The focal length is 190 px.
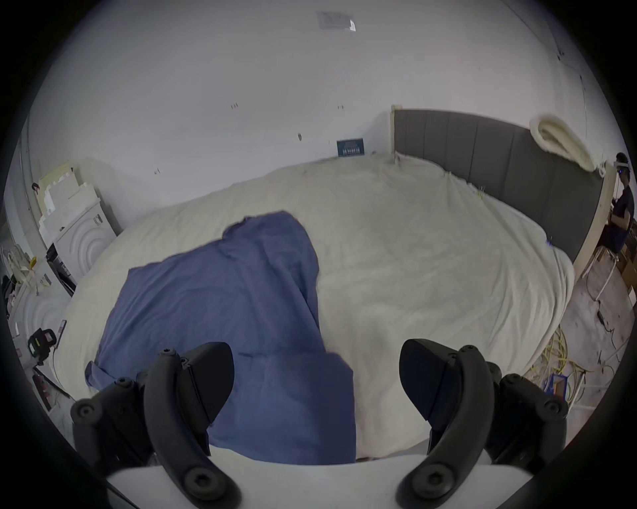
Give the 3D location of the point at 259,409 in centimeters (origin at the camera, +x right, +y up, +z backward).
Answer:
(-7.4, -19.6, -17.8)

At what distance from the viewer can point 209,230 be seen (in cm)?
56.9

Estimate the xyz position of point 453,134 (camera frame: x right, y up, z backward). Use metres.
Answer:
(0.541, 0.487, -0.528)

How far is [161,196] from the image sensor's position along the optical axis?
0.983 metres

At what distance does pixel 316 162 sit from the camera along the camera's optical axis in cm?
103.1

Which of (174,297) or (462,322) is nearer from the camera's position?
(462,322)

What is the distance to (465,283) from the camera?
0.944ft

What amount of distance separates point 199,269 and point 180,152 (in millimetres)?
997

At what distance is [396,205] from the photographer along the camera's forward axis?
0.513m

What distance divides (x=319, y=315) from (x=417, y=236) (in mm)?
292

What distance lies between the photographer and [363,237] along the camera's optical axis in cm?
42.9

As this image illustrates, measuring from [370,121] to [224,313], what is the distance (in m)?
1.282

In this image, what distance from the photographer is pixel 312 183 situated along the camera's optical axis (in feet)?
2.457

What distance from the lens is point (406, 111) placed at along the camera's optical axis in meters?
0.759

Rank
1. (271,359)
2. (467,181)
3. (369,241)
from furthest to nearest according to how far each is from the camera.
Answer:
(467,181)
(369,241)
(271,359)

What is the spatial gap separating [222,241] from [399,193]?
1.836 feet

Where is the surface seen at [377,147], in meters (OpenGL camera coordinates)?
(0.397, 0.727, -1.099)

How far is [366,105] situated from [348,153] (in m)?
0.353

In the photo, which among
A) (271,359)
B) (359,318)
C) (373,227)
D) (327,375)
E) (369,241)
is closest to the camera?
(327,375)

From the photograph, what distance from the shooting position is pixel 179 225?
67.4 centimetres

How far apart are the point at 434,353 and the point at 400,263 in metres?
0.309

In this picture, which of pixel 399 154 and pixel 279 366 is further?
pixel 399 154
